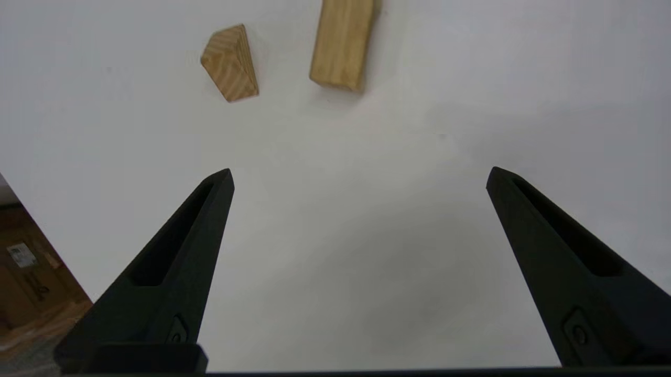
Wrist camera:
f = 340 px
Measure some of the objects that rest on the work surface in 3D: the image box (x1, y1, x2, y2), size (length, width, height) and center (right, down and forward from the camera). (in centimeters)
- triangular wooden block: [201, 24, 258, 102]; [4.5, 2.6, 2.4]; [-6.8, -8.3, 22.3] cm

